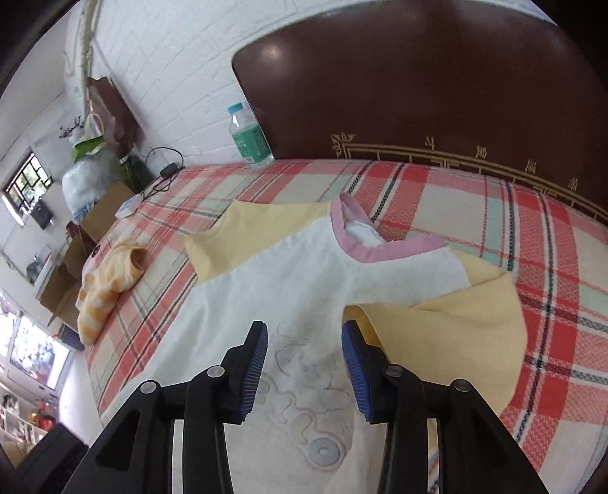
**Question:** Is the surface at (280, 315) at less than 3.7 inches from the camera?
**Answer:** No.

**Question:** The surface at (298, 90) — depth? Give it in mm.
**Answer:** 309 millimeters.

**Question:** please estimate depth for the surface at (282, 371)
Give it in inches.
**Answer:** 7.0 inches.

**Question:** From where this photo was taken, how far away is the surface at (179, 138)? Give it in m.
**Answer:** 0.620 meters.

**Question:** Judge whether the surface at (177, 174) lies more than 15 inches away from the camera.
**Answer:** Yes.

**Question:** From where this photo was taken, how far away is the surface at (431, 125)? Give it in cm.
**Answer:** 24.2 centimeters.

